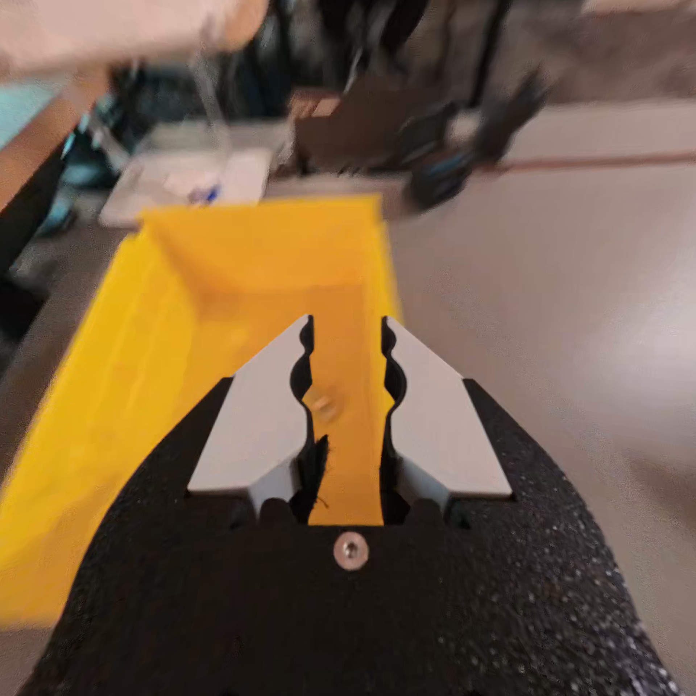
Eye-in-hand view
> How far is the surface at x=392, y=64 away from the surface at x=633, y=93? Measure in millimetres.
1544 mm
> I want to know how far the surface at x=392, y=64 is from the camera. Measure in millimetres.
1858 mm
> If you measured from the camera, how much farther would the surface at x=633, y=93 be than the surface at x=628, y=501? Measure in millimetres.
1628 mm
> Straight-line distance, the surface at x=378, y=217 to the surface at x=367, y=332? Measure in millimetres.
186 mm
